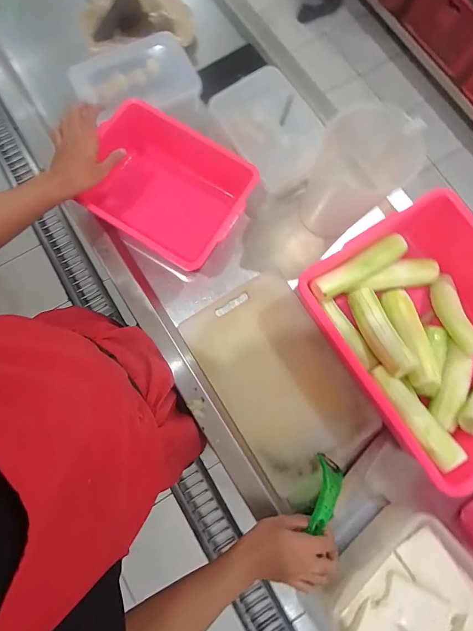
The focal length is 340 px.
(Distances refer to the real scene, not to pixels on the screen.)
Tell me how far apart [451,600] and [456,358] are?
0.36m

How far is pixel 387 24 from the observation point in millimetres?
1698

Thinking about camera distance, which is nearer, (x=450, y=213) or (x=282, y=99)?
(x=450, y=213)

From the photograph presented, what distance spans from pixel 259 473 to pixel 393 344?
0.32 meters

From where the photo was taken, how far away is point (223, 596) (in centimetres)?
47.4

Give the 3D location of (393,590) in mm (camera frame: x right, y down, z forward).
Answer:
(225, 397, 540)

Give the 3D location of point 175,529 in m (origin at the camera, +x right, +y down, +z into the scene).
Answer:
(-0.239, 0.809, 1.348)

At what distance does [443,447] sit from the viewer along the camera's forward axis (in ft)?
1.81

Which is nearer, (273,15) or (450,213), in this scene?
(450,213)

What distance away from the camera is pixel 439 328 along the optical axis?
2.146 feet

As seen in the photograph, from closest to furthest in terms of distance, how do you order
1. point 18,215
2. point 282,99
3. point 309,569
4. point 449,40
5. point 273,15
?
1. point 18,215
2. point 309,569
3. point 282,99
4. point 449,40
5. point 273,15

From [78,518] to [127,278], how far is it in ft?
1.54

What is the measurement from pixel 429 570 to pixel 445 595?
0.108ft

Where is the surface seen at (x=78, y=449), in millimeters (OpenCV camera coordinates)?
(-127, 106, 274)

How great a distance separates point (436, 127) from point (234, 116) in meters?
1.55

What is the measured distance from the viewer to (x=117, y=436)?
34.4 centimetres

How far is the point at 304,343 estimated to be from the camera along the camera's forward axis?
66.2cm

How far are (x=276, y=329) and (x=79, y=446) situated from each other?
44.5 cm

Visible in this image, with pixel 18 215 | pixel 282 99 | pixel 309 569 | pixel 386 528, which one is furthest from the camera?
pixel 282 99

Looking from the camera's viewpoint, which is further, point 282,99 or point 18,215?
point 282,99

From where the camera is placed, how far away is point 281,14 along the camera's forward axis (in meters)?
1.80

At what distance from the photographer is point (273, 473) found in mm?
621

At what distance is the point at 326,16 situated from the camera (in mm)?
1794
